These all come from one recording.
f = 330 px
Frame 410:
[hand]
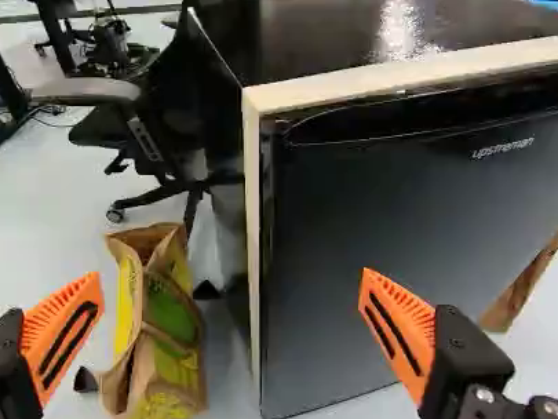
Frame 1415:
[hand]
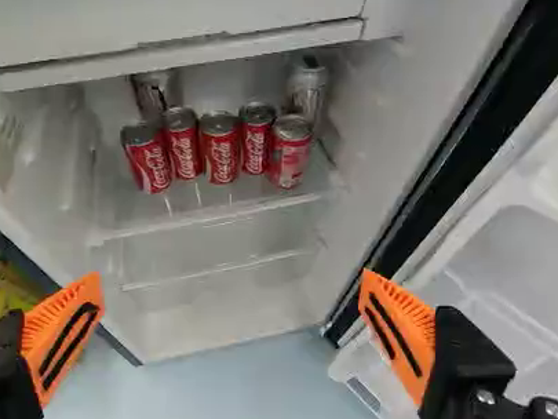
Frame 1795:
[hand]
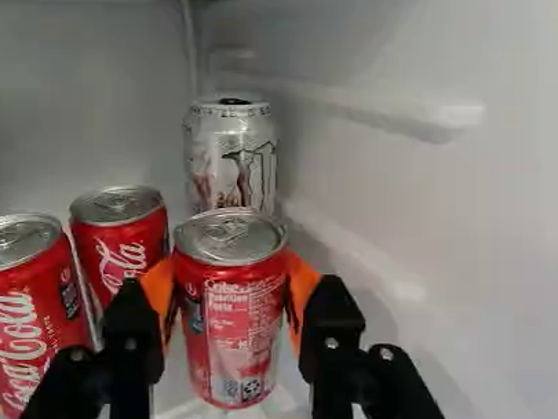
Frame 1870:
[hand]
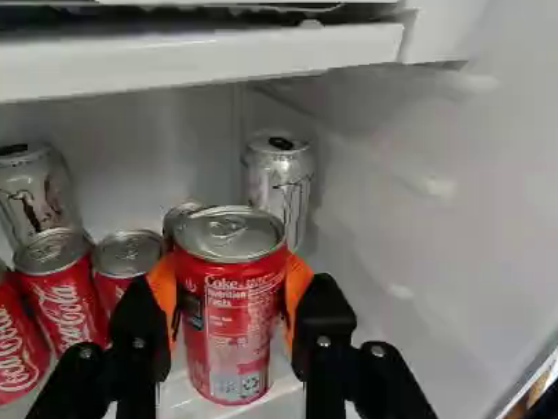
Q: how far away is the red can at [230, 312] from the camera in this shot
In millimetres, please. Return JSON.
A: {"result_mm": 156}
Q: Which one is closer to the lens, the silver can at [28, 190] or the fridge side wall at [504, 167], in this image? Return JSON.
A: {"result": "fridge side wall"}
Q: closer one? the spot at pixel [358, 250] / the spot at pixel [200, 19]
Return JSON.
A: {"result": "spot at pixel [200, 19]"}
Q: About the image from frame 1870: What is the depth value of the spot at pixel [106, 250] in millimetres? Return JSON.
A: {"result_mm": 228}
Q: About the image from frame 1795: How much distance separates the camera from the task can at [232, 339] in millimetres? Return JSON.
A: {"result_mm": 164}
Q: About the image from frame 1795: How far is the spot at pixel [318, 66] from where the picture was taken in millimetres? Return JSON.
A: {"result_mm": 199}
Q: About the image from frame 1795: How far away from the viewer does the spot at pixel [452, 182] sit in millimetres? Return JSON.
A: {"result_mm": 148}
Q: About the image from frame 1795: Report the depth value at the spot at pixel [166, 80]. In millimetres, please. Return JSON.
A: {"result_mm": 330}
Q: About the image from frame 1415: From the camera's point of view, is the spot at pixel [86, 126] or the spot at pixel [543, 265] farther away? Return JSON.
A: {"result": "spot at pixel [86, 126]"}
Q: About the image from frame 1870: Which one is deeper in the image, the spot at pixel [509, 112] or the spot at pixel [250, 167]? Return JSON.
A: {"result": "spot at pixel [250, 167]"}
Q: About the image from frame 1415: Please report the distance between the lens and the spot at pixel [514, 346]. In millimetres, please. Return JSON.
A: {"result_mm": 350}
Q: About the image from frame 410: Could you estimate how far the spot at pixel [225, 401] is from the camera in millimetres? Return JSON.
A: {"result_mm": 828}
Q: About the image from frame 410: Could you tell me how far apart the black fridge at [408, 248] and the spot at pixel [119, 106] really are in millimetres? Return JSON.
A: {"result_mm": 643}
